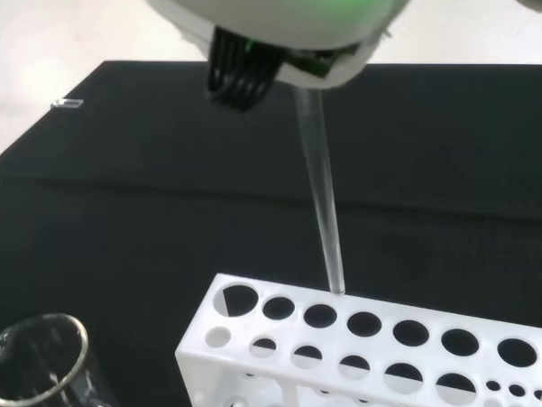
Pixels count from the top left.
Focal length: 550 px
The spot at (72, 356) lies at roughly 38.1 centimeters from the camera.
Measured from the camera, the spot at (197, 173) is 65.5 centimeters away.
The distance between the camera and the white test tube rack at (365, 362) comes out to 34.9 centimeters.
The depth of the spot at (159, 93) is 83.0 centimeters.
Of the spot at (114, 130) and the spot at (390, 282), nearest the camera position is the spot at (390, 282).
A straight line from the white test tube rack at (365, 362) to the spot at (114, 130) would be 53.0 centimeters long.
